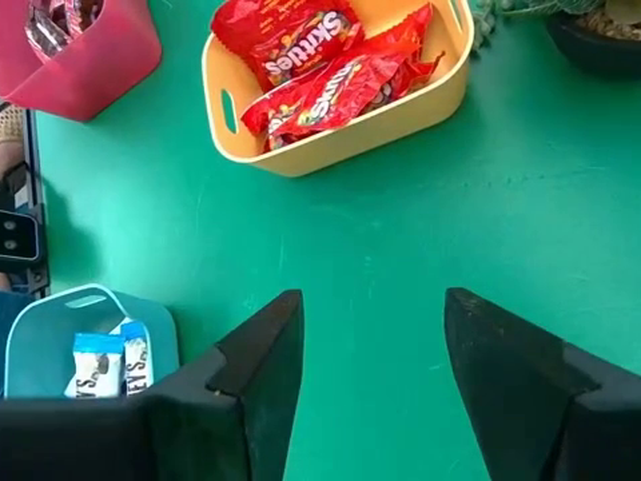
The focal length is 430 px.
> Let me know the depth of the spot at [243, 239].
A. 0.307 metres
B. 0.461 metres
A
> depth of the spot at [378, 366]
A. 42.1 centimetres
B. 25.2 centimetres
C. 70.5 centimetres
B
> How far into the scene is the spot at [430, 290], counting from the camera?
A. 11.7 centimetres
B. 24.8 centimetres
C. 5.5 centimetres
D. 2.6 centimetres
B
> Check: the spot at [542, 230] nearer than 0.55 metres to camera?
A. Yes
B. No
A
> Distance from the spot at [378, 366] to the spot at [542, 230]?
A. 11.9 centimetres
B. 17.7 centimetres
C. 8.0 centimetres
A
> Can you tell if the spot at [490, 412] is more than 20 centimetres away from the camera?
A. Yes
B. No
B
